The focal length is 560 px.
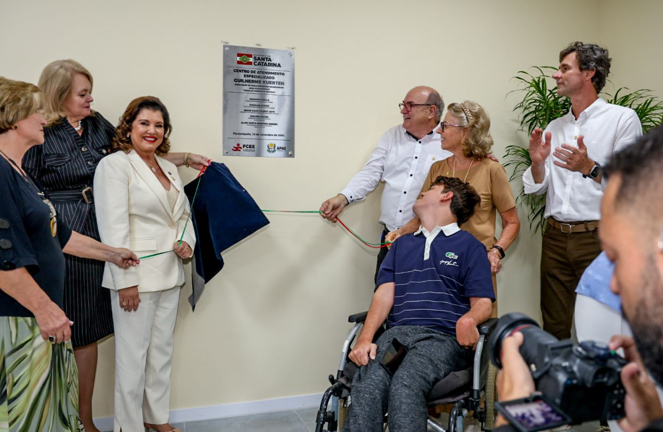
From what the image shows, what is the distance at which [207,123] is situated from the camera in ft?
10.1

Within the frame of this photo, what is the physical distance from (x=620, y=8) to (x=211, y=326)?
11.2ft

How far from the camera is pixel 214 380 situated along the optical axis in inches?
124

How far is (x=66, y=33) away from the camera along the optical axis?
2.79 m

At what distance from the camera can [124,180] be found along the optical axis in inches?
102

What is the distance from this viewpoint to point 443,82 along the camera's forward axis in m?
3.60

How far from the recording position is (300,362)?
131 inches

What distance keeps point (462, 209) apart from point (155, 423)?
184 cm

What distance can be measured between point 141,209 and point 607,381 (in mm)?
2202

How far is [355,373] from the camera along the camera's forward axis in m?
2.28

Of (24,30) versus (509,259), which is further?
(509,259)

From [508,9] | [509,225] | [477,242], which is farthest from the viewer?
[508,9]

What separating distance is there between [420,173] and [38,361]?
7.19 ft

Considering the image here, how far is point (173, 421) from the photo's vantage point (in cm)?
306

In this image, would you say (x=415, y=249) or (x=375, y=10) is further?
(x=375, y=10)

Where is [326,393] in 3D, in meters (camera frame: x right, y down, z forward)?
(-0.02, 0.69, 2.19)

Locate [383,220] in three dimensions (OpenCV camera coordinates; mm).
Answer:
(307, 28, 3324)

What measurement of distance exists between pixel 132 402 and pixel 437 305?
1.51 m

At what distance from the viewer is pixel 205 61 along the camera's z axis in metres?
3.05

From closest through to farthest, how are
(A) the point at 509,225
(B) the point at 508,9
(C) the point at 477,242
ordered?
(C) the point at 477,242, (A) the point at 509,225, (B) the point at 508,9

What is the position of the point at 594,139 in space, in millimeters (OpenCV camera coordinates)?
(1369, -398, 2977)

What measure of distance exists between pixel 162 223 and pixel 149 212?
9cm

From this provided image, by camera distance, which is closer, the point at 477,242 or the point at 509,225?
the point at 477,242
